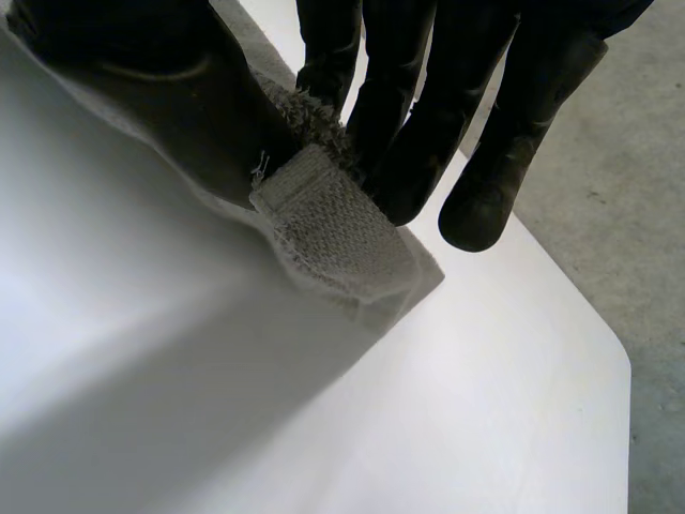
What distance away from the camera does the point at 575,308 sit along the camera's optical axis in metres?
0.610

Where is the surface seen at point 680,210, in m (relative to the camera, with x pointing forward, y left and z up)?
(0.567, -0.464, 0.058)

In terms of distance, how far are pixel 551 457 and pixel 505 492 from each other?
3.54 inches

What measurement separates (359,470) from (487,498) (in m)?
0.118

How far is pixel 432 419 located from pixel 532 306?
0.933 feet

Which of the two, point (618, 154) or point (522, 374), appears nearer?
point (522, 374)

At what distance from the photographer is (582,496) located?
38.2 centimetres

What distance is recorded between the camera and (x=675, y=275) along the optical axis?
594 millimetres

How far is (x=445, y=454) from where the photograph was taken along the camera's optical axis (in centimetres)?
30.4

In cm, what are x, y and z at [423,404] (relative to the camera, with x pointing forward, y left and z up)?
(31.6, -6.3, -11.3)

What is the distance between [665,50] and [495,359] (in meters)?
0.455

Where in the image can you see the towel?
(328, 230)

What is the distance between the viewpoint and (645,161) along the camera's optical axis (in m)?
0.570

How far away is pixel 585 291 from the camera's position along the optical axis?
2.193ft

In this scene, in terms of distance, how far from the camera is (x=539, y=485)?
0.351 metres

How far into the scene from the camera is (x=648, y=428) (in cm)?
68.3

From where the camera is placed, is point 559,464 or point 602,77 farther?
point 602,77

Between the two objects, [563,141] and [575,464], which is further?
[563,141]
